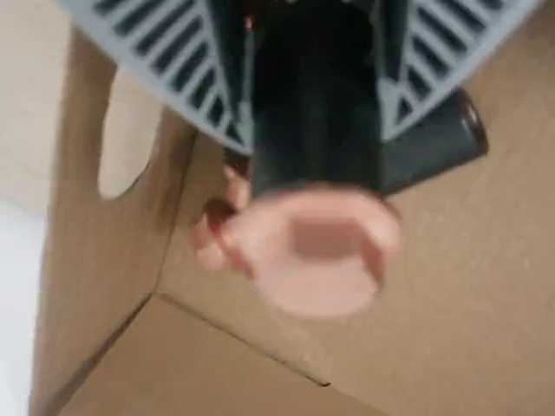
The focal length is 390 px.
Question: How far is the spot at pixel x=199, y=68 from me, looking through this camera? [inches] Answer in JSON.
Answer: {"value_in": 4.1}

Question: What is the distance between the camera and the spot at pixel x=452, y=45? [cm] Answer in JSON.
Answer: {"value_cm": 9.1}

